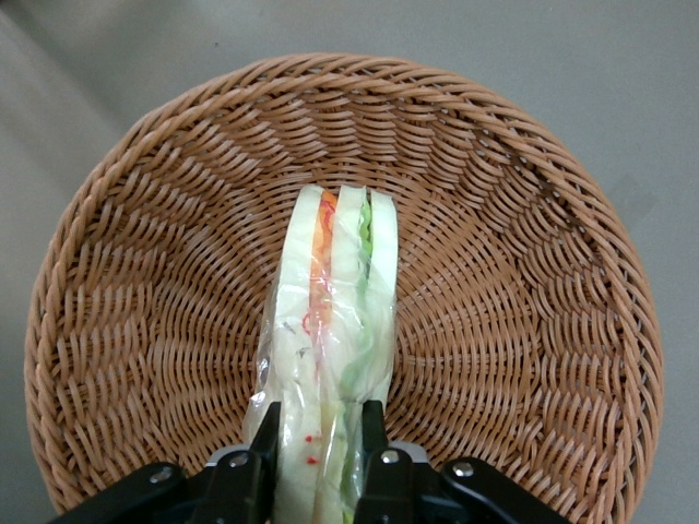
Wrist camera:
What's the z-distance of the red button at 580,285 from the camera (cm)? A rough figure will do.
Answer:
Not in this picture.
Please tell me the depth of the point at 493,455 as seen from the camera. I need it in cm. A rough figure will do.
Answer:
Approx. 23 cm.
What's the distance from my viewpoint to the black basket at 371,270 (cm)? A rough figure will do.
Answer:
Not found.
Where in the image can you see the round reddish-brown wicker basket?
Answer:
523,284
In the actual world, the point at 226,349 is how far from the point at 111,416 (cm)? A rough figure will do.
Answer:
Approx. 7 cm.
